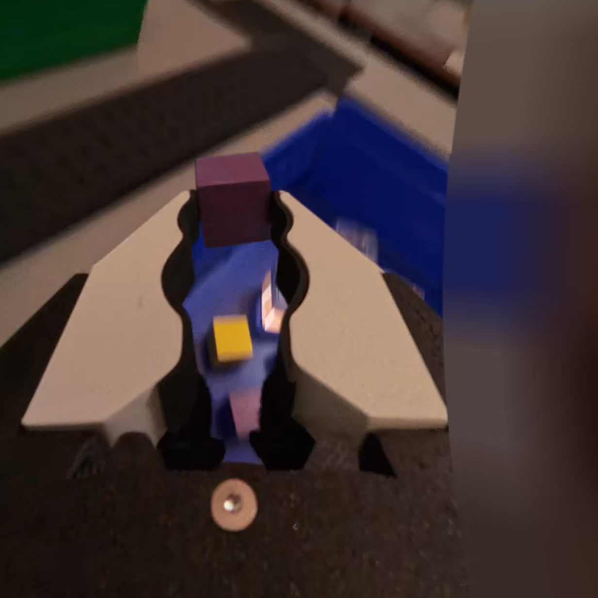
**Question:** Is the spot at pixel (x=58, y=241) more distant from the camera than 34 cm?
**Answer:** no

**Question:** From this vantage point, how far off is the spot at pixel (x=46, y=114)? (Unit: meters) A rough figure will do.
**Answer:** 0.32

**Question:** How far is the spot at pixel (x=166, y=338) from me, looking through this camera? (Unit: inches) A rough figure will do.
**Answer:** 3

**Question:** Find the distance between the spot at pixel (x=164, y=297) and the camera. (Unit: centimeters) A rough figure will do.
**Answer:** 8

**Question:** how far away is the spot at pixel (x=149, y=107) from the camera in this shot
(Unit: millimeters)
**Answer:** 337

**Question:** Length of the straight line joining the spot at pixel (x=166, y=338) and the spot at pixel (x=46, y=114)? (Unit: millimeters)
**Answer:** 368

